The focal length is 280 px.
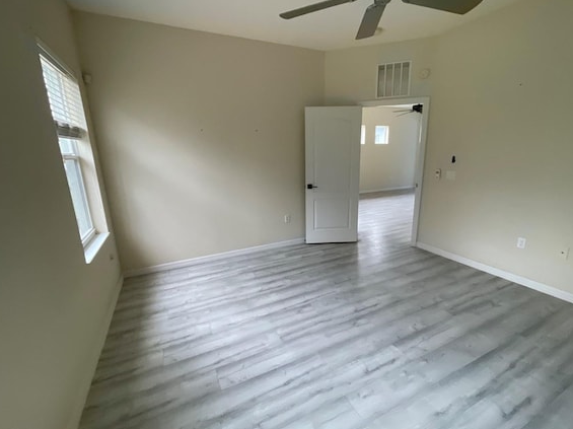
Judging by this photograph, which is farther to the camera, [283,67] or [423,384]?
[283,67]

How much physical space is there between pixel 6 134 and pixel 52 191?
1.48ft

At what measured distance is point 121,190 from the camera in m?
3.13

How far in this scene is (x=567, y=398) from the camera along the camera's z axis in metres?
1.56

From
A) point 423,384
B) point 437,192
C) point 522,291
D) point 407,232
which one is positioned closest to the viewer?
point 423,384

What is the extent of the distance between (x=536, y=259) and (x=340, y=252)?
2.12 metres

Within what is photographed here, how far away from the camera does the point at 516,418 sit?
1.46m

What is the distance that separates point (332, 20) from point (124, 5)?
6.44 ft

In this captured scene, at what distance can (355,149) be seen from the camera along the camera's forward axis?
401 cm

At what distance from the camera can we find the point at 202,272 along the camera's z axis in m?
3.42

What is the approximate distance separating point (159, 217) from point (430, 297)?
10.1ft

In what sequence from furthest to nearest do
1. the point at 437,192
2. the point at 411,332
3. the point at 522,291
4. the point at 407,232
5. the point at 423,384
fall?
the point at 407,232 > the point at 437,192 > the point at 522,291 > the point at 411,332 > the point at 423,384

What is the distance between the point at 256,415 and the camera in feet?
5.16

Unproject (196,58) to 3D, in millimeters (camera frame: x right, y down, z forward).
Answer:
(-1010, -1756, 3187)

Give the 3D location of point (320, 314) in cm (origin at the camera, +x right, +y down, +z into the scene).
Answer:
(31, 90, 247)

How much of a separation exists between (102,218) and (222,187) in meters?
1.33

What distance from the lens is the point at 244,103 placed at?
3531 mm

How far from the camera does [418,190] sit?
3.83 meters

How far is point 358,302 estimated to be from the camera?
2.63m

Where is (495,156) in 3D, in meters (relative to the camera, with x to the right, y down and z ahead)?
(2.24, -0.62, 2.92)

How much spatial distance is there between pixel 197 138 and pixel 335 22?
6.46ft
